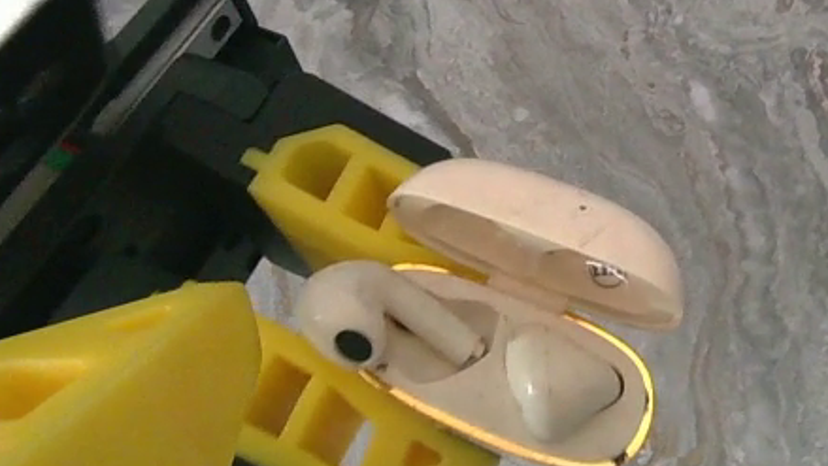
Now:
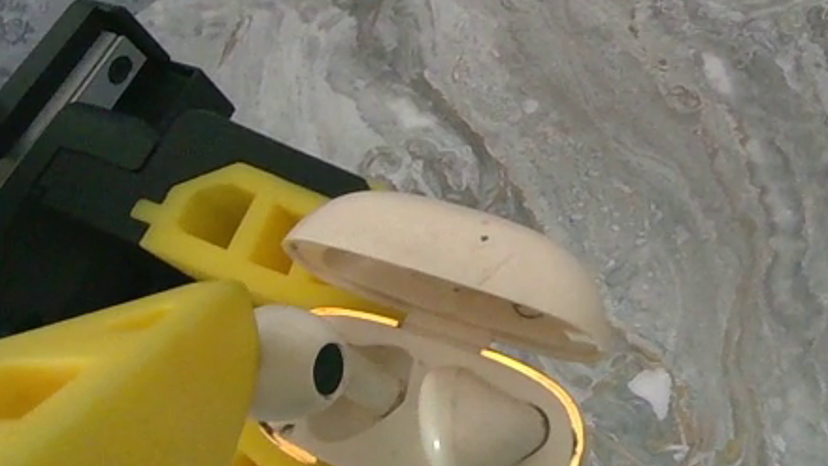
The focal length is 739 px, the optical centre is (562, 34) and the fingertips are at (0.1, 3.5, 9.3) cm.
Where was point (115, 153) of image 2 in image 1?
[229, 103]
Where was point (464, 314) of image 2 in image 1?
[545, 279]
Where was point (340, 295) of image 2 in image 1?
[426, 253]
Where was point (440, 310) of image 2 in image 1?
[521, 274]
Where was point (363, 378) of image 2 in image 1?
[449, 329]
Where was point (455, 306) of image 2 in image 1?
[538, 271]
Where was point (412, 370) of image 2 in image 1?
[497, 325]
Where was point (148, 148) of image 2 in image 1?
[257, 101]
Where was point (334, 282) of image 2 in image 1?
[423, 240]
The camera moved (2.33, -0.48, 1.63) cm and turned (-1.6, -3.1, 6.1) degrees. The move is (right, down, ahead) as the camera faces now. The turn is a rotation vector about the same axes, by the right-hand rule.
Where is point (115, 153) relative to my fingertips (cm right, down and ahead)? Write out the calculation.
Match in image 1: (229, 103)
Lens distortion: small
With the camera's turn undone = (229, 103) rotated by (1.6, 3.1, -6.1) degrees = (285, 113)
Parallax in x = 285 - 115 = 170 px
Pixels from centre = 285 - 562 = -277 px
Depth = (focal length · move right - pixels from centre · move ahead) / parallax = (739 · 2.33 - (-277) · 1.63) / 170 = (1721.87 - (-451.51)) / 170 = 2173.38 / 170 = 12.8 cm
Right of the camera = (x - centre x) · depth / focal length = (115 - 562) · 12.8 / 739 = -7.7 cm
Down from the camera = (y - centre y) · depth / focal length = (153 - 34) · 12.8 / 739 = 2.1 cm
From the fingertips = (right, down, depth) - fingertips = (-7.7, 2.1, 12.8) - (0.1, 3.5, 9.3) = (-7.8, -1.4, 3.5) cm
Would the fingertips close on that exact spot? no
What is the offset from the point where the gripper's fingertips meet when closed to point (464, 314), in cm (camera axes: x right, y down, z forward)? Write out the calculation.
Match in image 1: (545, 279)
Lens distortion: small
With the camera's turn undone = (545, 279) rotated by (1.6, 3.1, -6.1) degrees = (610, 255)
Parallax in x = 610 - 464 = 146 px
Pixels from centre = 610 - 562 = 48 px
Depth = (focal length · move right - pixels from centre · move ahead) / parallax = (739 · 2.33 - 48 · 1.63) / 146 = (1721.87 - 78.24) / 146 = 1643.63 / 146 = 11.3 cm
Right of the camera = (x - centre x) · depth / focal length = (464 - 562) · 11.3 / 739 = -1.5 cm
Down from the camera = (y - centre y) · depth / focal length = (314 - 34) · 11.3 / 739 = 4.3 cm
From the fingertips = (right, down, depth) - fingertips = (-1.5, 4.3, 11.3) - (0.1, 3.5, 9.3) = (-1.6, 0.8, 2.0) cm
Would the fingertips close on that exact spot? maybe
